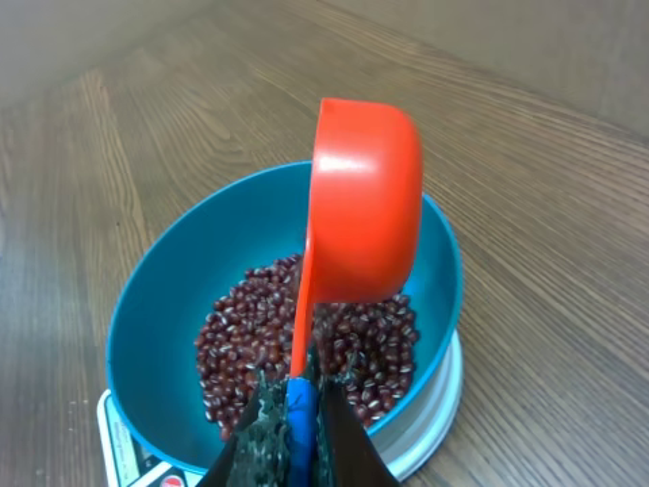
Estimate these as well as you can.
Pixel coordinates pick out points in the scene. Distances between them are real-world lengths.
Tell me how far it is between the spot at (519, 256) and the spot at (172, 390).
Measured in 3D, the distance from the spot at (519, 256) to the spot at (172, 390) is 23.1 cm.
Tell me the distance from the camera to the spot at (506, 23).
In camera coordinates, the spot at (506, 23) has a depth of 40.1 cm.
How far is the spot at (519, 256) from where the picture was taken?
The picture puts the spot at (519, 256) at a depth of 29.7 cm.
Tell me: the spot at (116, 282) or the spot at (25, 223), which is nearer the camera?
Between the spot at (116, 282) and the spot at (25, 223), the one more in the foreground is the spot at (116, 282).
So how far away from us is the spot at (346, 73) in this picture?
Along the camera's viewing axis, the spot at (346, 73) is 52.8 cm out.
